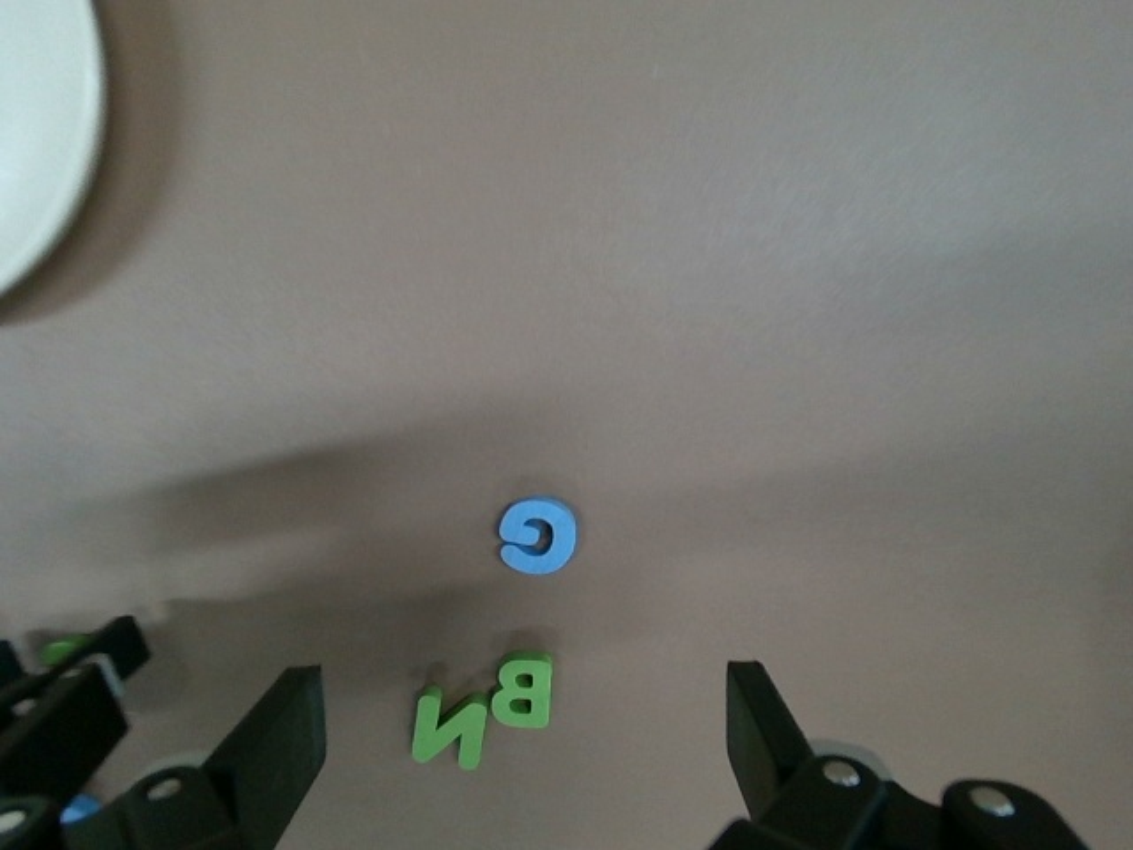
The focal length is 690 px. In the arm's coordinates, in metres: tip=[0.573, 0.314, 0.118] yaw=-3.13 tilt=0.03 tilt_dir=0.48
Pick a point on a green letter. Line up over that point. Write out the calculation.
Green letter: pixel (521, 703)
Going straight down, the gripper lands at: (550, 535)
Offset right in the picture: about -0.015 m
Offset up in the picture: about -0.078 m
Picture right, in the arm's axes = (cos(yaw), sin(yaw)) = (cos(-3.13), sin(-3.13)) = (-1.000, -0.012)
Picture up, in the arm's axes = (-sin(yaw), cos(yaw)) = (0.012, -1.000)
Move = offset right * picture right + offset up * picture up = -0.015 * (-1.000, -0.012) + (-0.078) * (0.012, -1.000) = (0.014, 0.078) m
Target = tip + move = (0.573, 0.314) + (0.014, 0.078) = (0.587, 0.392) m
Distance to move = sqrt(0.014^2 + 0.078^2) = 0.079 m
Lined up before moving (within 0.02 m)? 0.079 >= 0.02, so no
